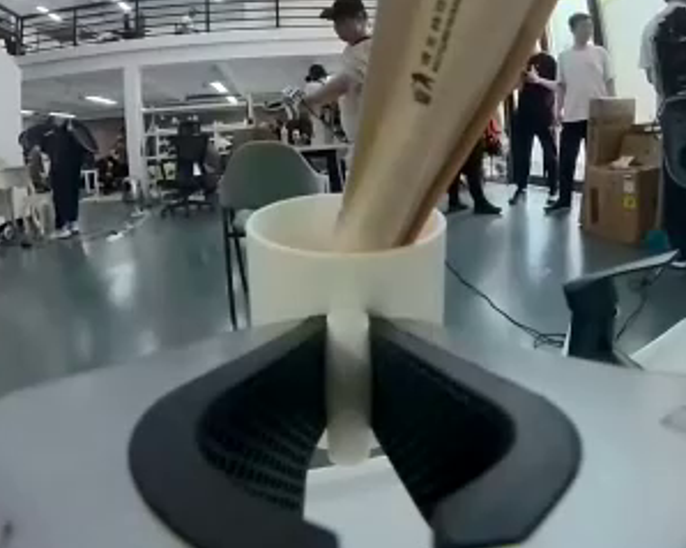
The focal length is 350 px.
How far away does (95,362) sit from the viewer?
1.267 metres

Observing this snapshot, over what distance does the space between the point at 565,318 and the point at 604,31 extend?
309.2 centimetres

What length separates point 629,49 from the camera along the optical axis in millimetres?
2181

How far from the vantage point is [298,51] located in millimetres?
5118

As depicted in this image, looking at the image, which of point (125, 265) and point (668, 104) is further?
point (125, 265)

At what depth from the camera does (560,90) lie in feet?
7.706

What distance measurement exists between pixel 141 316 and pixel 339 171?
127.7 centimetres

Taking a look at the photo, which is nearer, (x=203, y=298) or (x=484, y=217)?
(x=203, y=298)

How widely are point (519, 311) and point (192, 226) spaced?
3159 mm

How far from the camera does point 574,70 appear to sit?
2.178 metres

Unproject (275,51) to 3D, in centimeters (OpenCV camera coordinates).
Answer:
(-122.1, -373.9, 504.3)

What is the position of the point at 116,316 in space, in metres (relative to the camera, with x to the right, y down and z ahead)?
(-1.112, 0.272, 1.630)

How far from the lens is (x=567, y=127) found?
2.405 m

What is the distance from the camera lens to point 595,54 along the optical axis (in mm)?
2062

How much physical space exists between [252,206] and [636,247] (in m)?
2.252

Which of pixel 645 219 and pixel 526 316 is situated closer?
pixel 526 316

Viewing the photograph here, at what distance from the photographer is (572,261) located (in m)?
1.851
